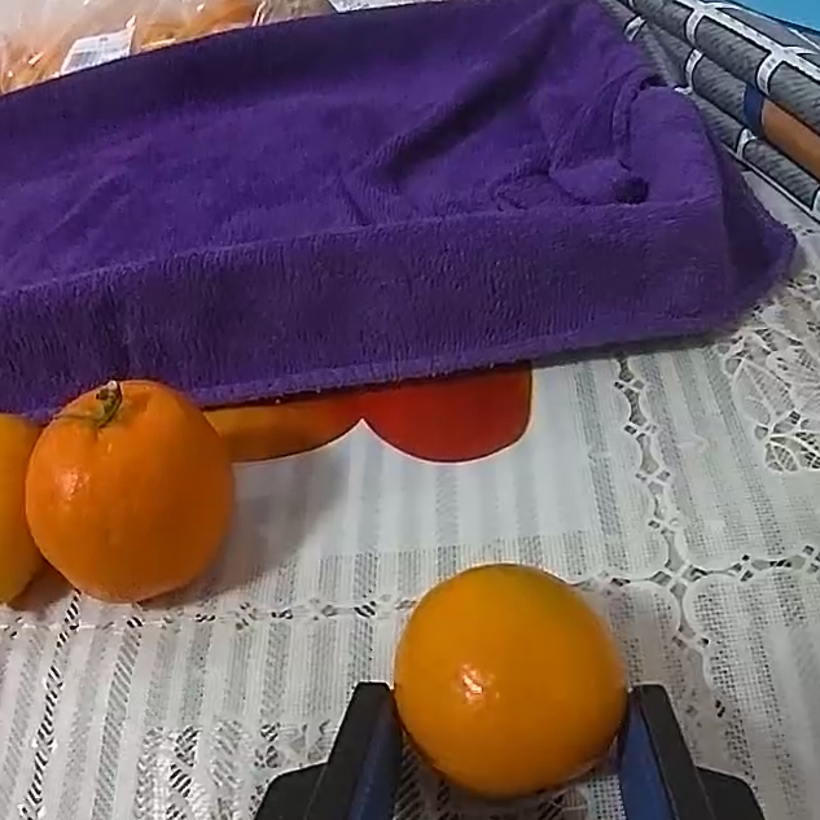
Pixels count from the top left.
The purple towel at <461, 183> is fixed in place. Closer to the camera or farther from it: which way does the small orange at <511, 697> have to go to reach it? Farther.
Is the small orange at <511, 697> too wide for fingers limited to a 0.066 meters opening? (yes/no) No.
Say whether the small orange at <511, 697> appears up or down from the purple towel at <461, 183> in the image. Down.
